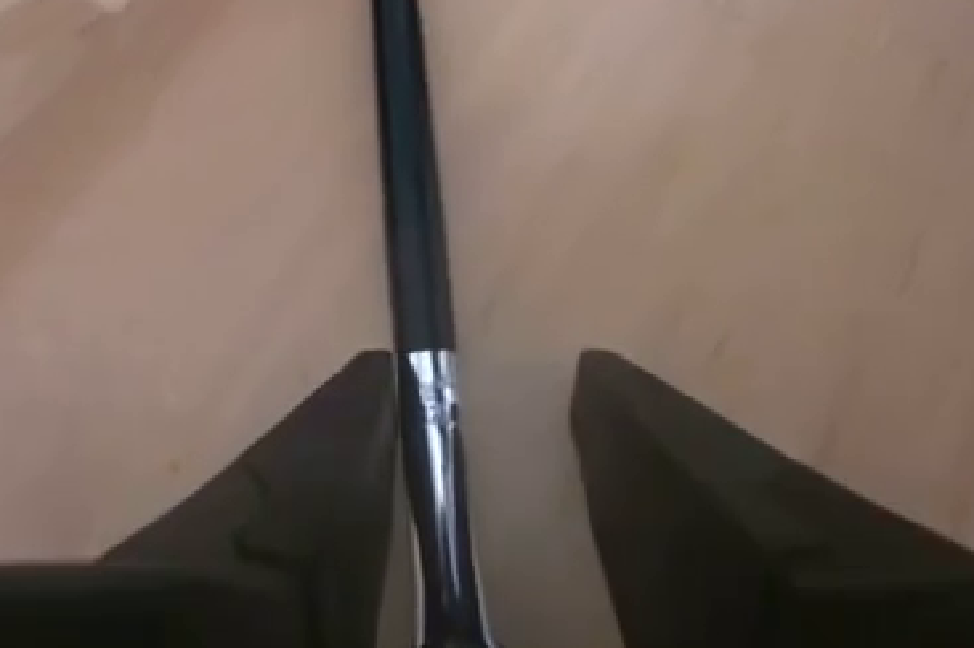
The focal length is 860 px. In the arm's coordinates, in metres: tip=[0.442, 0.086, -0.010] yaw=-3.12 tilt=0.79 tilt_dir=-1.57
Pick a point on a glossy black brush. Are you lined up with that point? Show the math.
Glossy black brush: pixel (415, 187)
Where the gripper would land if it went straight down: (493, 390)
Gap right in the picture ≈ -0.010 m
Gap up in the picture ≈ 0.027 m
Picture right, in the arm's axes = (cos(yaw), sin(yaw)) = (cos(-3.12), sin(-3.12)) = (-1.000, -0.022)
Picture up, in the arm's axes = (-sin(yaw), cos(yaw)) = (0.022, -1.000)
Move = gap right * picture right + gap up * picture up = -0.010 * (-1.000, -0.022) + 0.027 * (0.022, -1.000) = (0.011, -0.027) m
New position = tip + move = (0.442, 0.086) + (0.011, -0.027) = (0.453, 0.059) m
Length of the move = sqrt(0.011^2 + (-0.027)^2) = 0.029 m
Lined up (within 0.02 m)? 0.029 >= 0.02, so no
